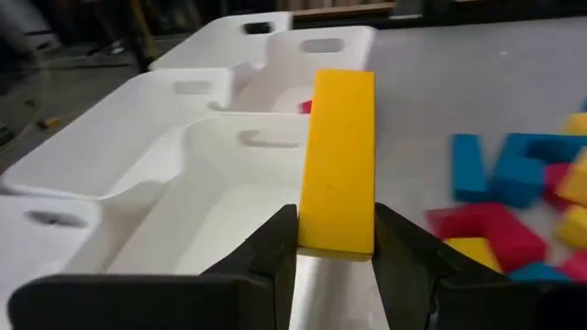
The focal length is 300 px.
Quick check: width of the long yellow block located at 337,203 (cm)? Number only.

2.4

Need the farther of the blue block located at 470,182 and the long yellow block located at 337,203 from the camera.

blue block

